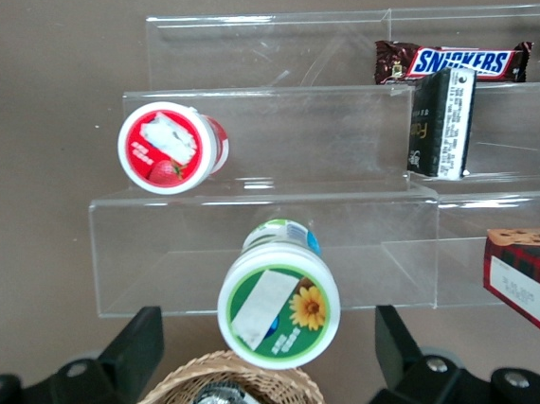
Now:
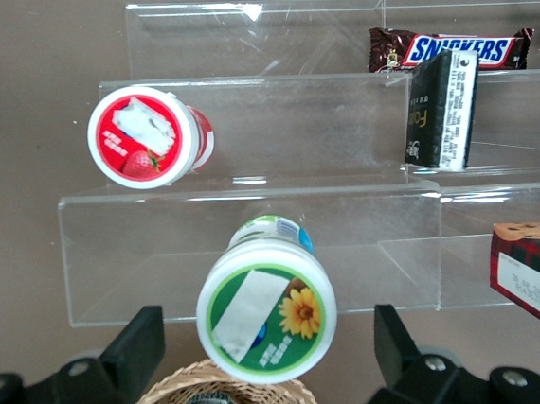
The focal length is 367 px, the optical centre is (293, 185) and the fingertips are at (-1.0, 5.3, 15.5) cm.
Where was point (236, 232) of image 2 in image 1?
[249, 234]
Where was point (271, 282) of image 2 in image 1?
[283, 281]
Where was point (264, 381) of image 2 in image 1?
[276, 367]
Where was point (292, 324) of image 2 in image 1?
[300, 317]
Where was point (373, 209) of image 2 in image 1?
[376, 214]
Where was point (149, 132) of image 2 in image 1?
[173, 144]
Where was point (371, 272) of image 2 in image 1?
[373, 271]
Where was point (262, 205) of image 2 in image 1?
[273, 209]
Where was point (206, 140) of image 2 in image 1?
[222, 148]
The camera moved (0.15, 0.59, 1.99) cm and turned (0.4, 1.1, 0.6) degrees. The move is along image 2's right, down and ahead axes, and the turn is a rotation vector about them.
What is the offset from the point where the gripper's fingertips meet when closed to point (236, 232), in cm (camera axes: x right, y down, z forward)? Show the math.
In image 1: (249, 234)
Lens distortion: small
With the camera's turn undone = (249, 234) rotated by (-0.4, -1.1, -0.6) degrees = (242, 237)
Shift in x = 242 - 236 = 6 px, too small to triangulate
Depth by eye ≈ 22.4 cm
Right of the camera = (x - centre x) × depth / focal length = (236 - 293) × 22.4 / 367 = -3.5 cm
Down from the camera = (y - centre y) × depth / focal length = (232 - 185) × 22.4 / 367 = 2.9 cm
From the fingertips = (right, down, depth) - fingertips = (-3.5, 2.9, 22.4) - (-1.0, 5.3, 15.5) = (-2.5, -2.4, 6.9) cm
Between the fingers? no
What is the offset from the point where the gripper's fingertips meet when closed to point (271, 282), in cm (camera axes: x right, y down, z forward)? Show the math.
In image 1: (283, 281)
Lens distortion: small
With the camera's turn undone = (283, 281) rotated by (-0.4, -1.1, -0.6) degrees = (277, 284)
Shift in x = 277 - 271 = 6 px, too small to triangulate
Depth by eye ≈ 14.1 cm
Right of the camera = (x - centre x) × depth / focal length = (271 - 293) × 14.1 / 367 = -0.8 cm
Down from the camera = (y - centre y) × depth / focal length = (282 - 185) × 14.1 / 367 = 3.7 cm
From the fingertips = (right, down, depth) - fingertips = (-0.8, 3.7, 14.1) - (-1.0, 5.3, 15.5) = (0.2, -1.6, -1.4) cm
Between the fingers? maybe
